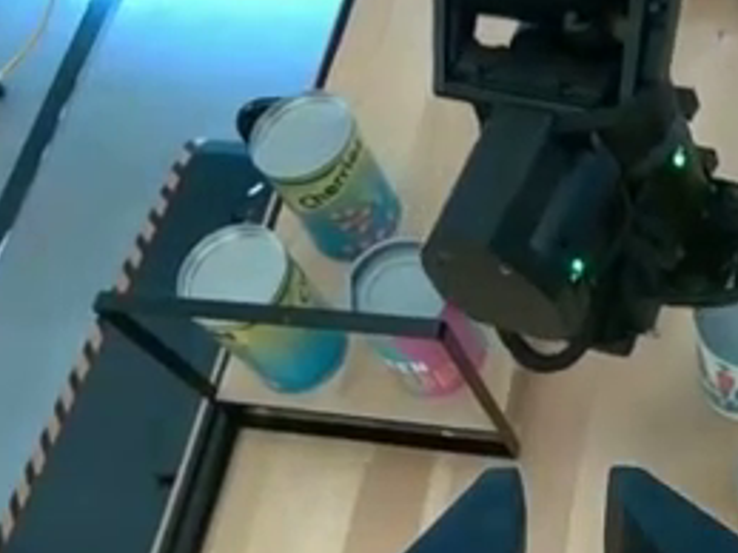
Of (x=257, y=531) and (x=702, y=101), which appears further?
(x=702, y=101)

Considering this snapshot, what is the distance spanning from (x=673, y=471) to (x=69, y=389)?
151.5 cm

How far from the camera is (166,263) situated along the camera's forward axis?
6.399 ft

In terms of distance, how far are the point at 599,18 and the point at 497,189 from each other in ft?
0.216

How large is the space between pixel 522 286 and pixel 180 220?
1.740 m

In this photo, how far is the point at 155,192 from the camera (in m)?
2.099

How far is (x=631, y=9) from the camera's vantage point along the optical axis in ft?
0.988

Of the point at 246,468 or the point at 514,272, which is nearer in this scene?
the point at 514,272

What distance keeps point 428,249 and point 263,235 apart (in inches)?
9.47

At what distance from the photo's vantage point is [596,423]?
1.873 feet

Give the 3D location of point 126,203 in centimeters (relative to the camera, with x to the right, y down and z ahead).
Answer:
(-52.3, -15.4, 210.9)

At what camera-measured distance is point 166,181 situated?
2.088 meters

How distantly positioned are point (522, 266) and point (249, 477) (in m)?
0.373

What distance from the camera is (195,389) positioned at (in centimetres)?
63.2

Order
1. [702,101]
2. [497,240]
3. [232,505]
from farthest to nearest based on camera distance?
[702,101]
[232,505]
[497,240]

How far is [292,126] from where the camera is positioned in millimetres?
593

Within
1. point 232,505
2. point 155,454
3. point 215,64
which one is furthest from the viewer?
point 215,64

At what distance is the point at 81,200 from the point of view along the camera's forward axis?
2.156 m

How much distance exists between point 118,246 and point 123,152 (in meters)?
0.264

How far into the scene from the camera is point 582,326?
1.222ft

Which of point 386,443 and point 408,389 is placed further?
point 386,443

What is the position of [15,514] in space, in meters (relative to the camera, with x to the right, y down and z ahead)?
(-0.643, 0.440, 1.738)

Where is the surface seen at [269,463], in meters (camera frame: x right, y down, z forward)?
(-0.067, 0.129, 0.635)
